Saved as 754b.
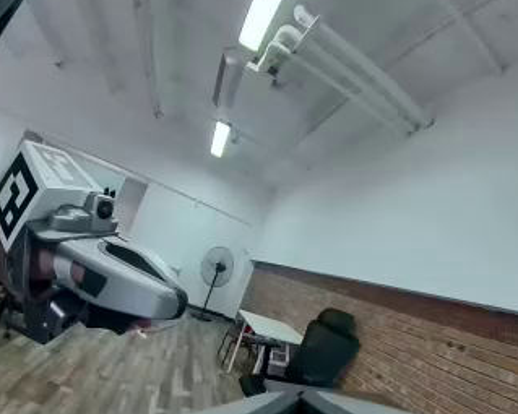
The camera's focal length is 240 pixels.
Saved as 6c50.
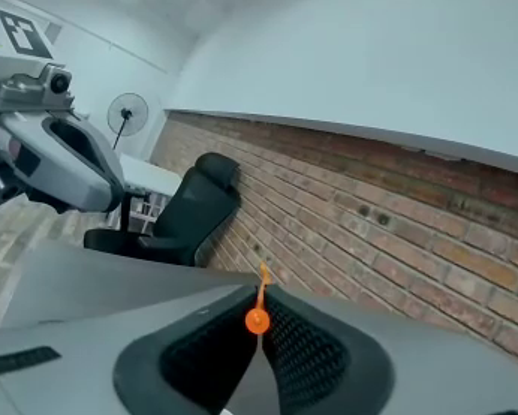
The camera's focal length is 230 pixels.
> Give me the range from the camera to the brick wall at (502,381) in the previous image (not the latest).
Estimated at 535 millimeters.
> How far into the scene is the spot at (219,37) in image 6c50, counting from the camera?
The spot at (219,37) in image 6c50 sits about 2209 millimeters away.
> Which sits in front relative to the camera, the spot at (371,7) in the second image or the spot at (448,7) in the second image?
The spot at (448,7) in the second image is the nearer one.
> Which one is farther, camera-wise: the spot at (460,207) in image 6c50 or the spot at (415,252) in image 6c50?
The spot at (415,252) in image 6c50 is the more distant one.
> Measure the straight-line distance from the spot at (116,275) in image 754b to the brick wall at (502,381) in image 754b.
1328 millimeters
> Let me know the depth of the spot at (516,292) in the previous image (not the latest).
Somewhere near 616 millimeters.
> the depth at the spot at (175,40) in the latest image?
That's 3242 millimeters.
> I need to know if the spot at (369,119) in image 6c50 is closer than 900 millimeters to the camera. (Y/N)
Y
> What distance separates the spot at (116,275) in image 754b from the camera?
The depth is 162 millimeters.
